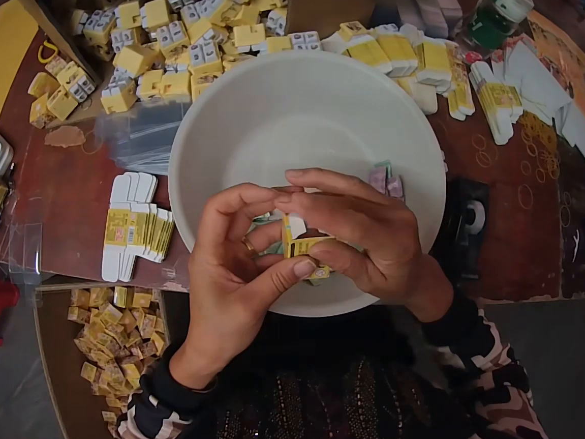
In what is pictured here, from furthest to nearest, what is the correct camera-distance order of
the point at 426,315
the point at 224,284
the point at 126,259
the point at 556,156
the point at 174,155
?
1. the point at 556,156
2. the point at 126,259
3. the point at 174,155
4. the point at 426,315
5. the point at 224,284

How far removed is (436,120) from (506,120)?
0.139 m

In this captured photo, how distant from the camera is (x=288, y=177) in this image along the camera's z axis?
241mm

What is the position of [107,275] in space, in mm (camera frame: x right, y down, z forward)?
(-270, 77, 394)

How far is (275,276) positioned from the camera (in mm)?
222

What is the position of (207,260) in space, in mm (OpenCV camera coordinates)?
(-60, 29, 213)

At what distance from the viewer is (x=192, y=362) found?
8.85 inches

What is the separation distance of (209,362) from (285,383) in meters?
0.086

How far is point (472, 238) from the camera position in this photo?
38.4cm

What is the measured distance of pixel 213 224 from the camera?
0.702 ft

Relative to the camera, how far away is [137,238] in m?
0.395

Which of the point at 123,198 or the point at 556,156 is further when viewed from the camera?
the point at 556,156

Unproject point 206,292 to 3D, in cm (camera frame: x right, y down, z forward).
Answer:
(-6.1, 5.1, 21.1)

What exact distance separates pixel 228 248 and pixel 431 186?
0.259 meters

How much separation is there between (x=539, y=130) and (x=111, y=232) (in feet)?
2.670

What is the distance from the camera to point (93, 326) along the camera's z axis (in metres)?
0.636

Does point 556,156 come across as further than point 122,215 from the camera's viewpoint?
Yes

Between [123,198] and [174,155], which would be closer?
[174,155]

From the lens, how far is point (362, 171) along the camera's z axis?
0.454 meters

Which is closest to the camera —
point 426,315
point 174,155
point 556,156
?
point 426,315

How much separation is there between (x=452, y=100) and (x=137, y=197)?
0.537 m

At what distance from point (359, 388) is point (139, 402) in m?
0.230

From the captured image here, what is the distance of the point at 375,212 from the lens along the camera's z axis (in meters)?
0.217
